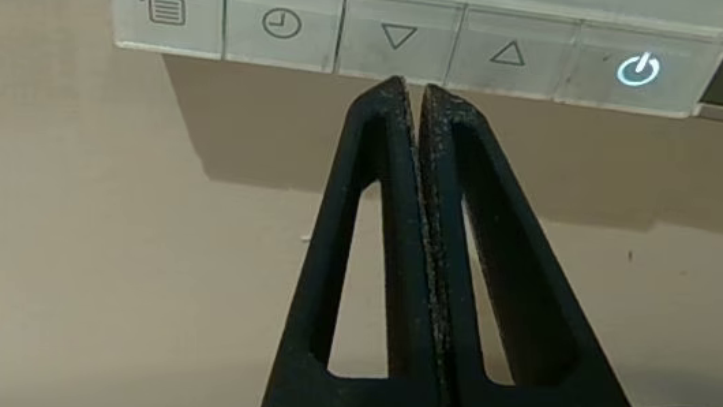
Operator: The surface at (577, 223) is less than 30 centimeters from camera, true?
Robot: Yes
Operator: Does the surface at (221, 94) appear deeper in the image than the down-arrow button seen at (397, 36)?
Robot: Yes
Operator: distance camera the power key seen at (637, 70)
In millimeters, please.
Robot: 124 millimeters
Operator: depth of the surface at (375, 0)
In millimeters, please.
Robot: 117 millimeters
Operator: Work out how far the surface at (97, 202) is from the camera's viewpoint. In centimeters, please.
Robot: 17.6 centimeters
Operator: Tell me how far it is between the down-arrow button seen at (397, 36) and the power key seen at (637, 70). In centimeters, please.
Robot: 3.4 centimeters
